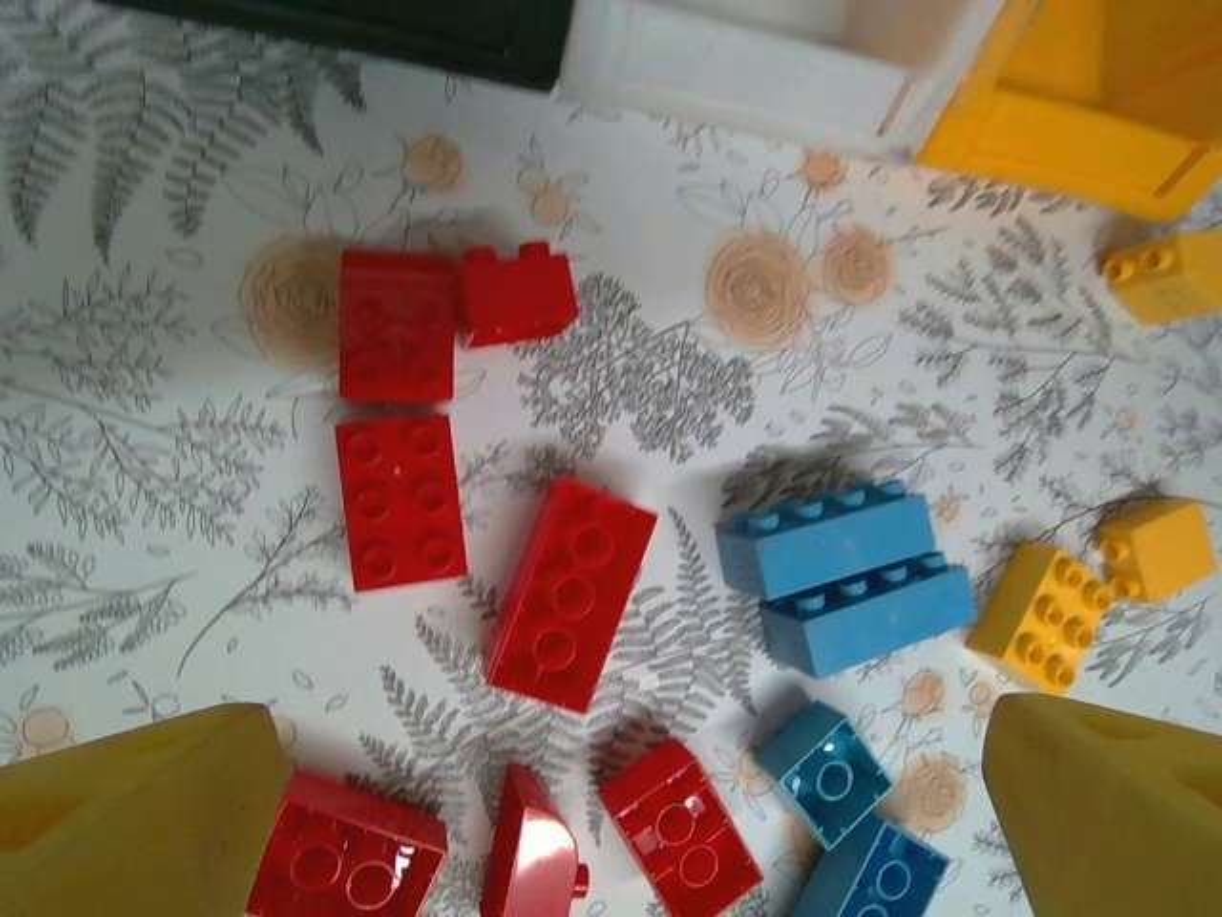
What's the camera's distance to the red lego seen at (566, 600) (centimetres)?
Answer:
22.1
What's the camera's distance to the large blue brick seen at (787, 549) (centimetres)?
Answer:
23.0
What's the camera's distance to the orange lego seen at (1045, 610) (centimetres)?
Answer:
26.8
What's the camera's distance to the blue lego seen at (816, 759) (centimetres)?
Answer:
24.6
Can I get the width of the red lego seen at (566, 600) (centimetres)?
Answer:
3.4
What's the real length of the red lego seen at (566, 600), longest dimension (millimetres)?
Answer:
63
